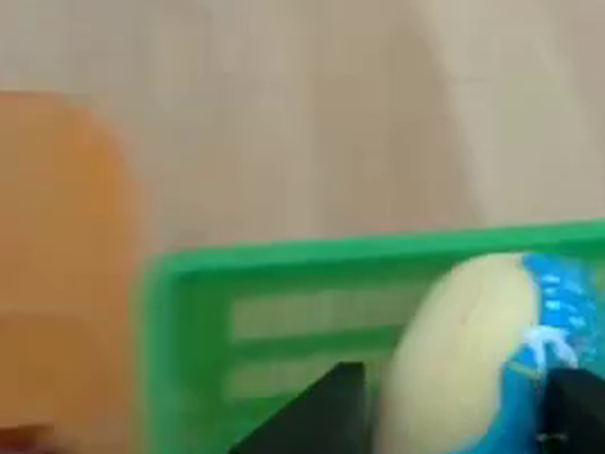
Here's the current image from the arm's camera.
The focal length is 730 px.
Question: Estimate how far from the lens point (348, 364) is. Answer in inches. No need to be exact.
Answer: Estimated at 4 in.

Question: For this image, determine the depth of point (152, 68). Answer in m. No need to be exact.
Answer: Estimated at 0.22 m.

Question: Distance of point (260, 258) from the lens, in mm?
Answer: 125 mm or so.

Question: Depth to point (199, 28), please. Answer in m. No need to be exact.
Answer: The camera is 0.23 m from point (199, 28).

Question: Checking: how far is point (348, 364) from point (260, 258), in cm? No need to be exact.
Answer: 3 cm or so.

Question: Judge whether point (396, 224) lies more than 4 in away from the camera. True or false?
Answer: true

